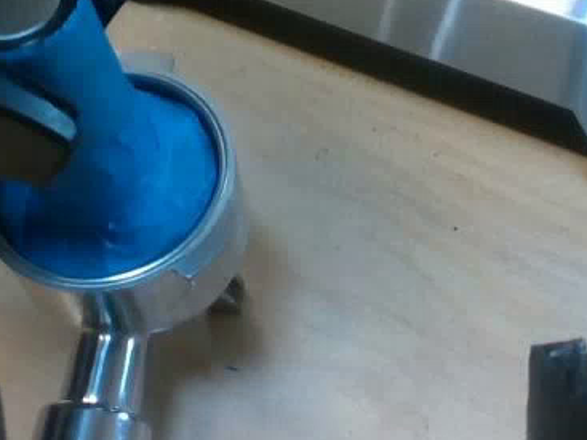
What is the depth value of the surface at [133, 279]?
(A) 19.8 centimeters
(B) 9.1 centimeters
=> (A)
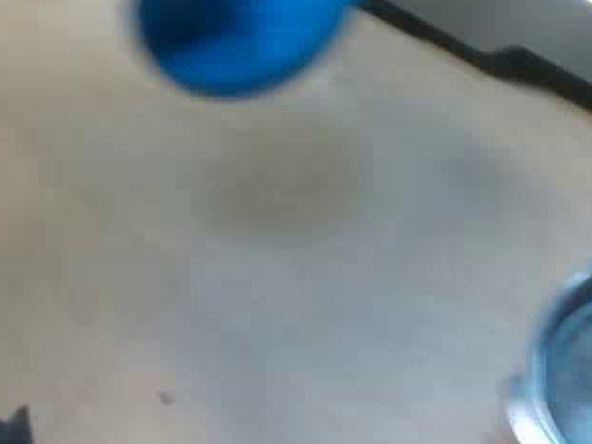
What is the depth value of the surface at [257, 75]?
(A) 16.0 centimeters
(B) 36.8 centimeters
(C) 56.0 centimeters
(D) 24.2 centimeters
=> (D)
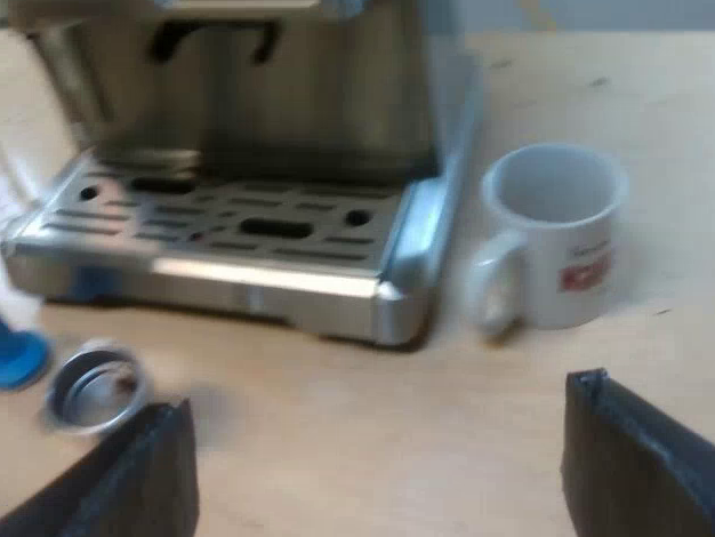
What is the depth value of the surface at [474, 385]?
(A) 10.9 centimeters
(B) 89.3 centimeters
(C) 22.0 centimeters
(D) 44.3 centimeters
=> (D)
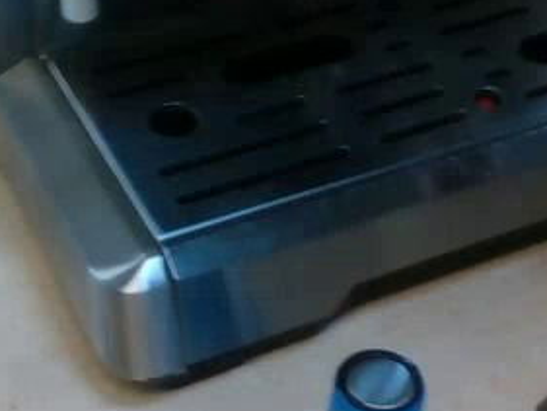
What is the depth value of the surface at [76, 330]?
(A) 42.2 centimeters
(B) 20.7 centimeters
=> (A)
